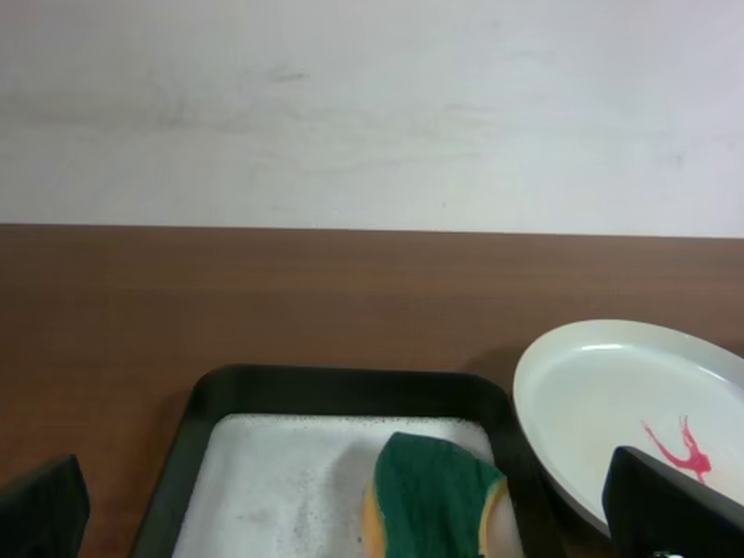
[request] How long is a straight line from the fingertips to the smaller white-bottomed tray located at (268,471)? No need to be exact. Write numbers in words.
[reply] two hundred twenty-six millimetres
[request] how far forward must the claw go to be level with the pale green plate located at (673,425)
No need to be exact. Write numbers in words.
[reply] one hundred ninety-six millimetres
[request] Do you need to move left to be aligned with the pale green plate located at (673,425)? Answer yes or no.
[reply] no
